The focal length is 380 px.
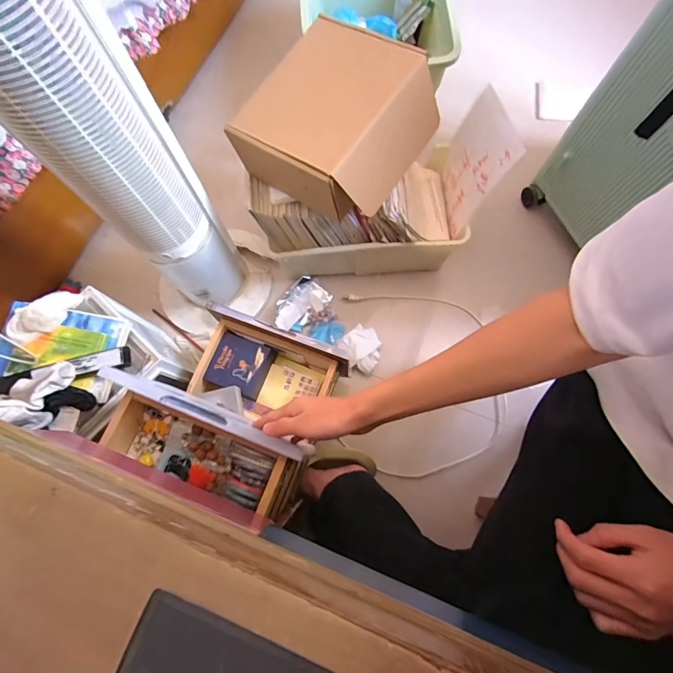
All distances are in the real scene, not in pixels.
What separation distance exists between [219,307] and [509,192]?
0.94 m

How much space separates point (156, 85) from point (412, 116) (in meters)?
0.89

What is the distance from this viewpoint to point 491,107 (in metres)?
0.79

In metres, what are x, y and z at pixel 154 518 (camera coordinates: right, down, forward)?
(-0.083, 0.083, 0.172)

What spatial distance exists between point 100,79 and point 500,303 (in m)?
0.90

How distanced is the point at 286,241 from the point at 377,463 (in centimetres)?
54.6

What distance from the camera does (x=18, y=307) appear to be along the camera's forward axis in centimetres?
67.2

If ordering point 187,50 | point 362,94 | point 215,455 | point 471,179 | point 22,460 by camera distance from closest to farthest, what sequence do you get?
point 22,460 → point 215,455 → point 362,94 → point 471,179 → point 187,50

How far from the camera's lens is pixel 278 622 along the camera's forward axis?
0.15 metres

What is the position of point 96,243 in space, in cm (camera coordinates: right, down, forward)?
(-67.1, -26.1, 105.4)

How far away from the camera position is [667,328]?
0.794 feet

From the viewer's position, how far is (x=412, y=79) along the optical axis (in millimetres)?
635

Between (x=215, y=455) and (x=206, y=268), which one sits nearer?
(x=215, y=455)

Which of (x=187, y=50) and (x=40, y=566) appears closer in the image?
(x=40, y=566)

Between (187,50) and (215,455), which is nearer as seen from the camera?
(215,455)

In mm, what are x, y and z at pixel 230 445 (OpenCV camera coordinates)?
(-150, 155, 535)

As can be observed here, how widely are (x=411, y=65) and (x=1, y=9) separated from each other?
54.0 centimetres

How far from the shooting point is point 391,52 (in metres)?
0.65

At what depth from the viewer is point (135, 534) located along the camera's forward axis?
16.2cm

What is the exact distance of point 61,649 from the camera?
0.501ft

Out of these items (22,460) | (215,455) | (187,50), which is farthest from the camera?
(187,50)

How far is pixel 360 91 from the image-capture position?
685 mm

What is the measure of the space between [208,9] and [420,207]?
0.93 m
